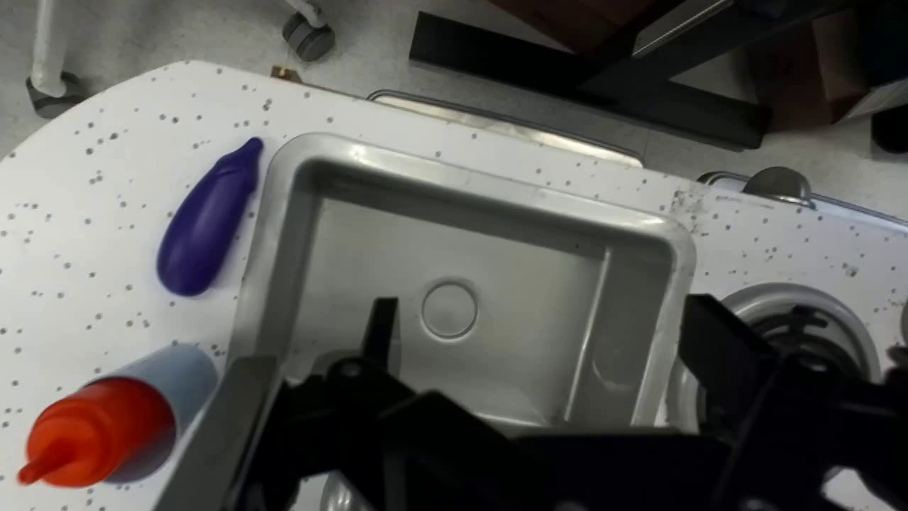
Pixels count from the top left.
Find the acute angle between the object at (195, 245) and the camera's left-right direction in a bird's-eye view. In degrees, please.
66
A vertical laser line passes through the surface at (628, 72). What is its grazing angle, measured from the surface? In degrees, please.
2
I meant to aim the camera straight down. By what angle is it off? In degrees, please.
9
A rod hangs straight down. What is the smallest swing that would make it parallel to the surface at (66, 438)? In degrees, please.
78
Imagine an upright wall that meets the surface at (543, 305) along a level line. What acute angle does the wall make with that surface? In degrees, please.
87
